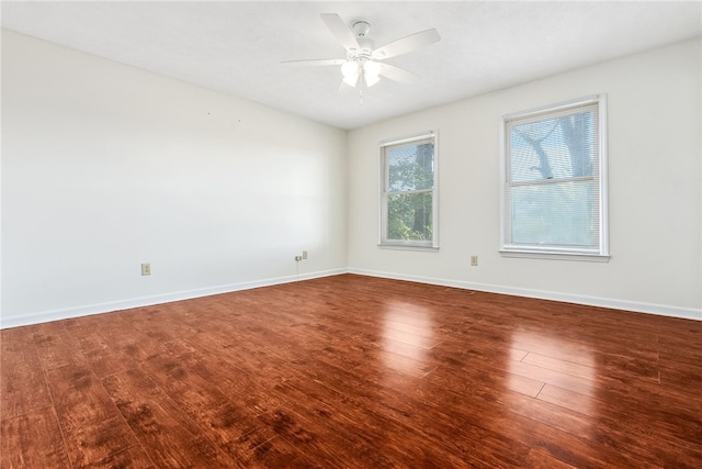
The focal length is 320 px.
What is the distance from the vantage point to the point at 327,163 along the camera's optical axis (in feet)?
16.9

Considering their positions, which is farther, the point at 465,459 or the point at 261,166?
the point at 261,166

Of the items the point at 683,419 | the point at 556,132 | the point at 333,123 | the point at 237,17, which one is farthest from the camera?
the point at 333,123

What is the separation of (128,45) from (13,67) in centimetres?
87

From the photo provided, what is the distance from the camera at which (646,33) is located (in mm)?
2621

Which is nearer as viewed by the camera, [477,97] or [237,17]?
[237,17]

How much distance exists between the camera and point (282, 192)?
4508 mm

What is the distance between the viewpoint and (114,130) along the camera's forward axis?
3.07m

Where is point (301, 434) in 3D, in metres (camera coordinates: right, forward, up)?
(-0.20, 1.26, -0.79)

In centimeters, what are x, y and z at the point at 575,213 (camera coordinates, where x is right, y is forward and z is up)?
(235, 333, 22)

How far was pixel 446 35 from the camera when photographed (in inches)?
104

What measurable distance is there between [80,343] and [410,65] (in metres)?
3.60

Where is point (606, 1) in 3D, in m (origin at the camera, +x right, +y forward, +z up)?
(1.80, 2.24, 1.64)

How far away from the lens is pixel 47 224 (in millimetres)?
2725

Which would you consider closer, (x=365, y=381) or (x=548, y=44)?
(x=365, y=381)

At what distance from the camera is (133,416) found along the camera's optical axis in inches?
54.0

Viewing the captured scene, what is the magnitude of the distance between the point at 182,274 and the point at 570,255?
4.17 metres

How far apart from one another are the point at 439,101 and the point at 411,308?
2683mm

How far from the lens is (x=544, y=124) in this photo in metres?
3.52

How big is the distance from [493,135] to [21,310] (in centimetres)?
494

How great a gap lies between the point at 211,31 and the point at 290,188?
2259 mm

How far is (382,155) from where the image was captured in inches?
198

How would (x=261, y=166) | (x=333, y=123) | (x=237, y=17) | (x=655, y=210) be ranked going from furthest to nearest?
(x=333, y=123), (x=261, y=166), (x=655, y=210), (x=237, y=17)
